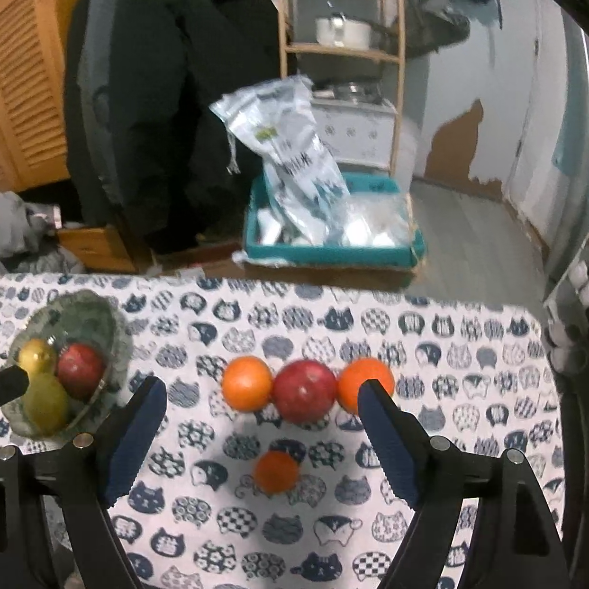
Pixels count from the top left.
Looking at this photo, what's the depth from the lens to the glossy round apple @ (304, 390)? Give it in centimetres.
27.8 centimetres
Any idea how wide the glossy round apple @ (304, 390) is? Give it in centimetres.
6.8 centimetres
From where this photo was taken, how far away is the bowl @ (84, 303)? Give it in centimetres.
43.3 centimetres
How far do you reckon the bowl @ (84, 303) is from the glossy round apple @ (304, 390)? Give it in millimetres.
386 millimetres
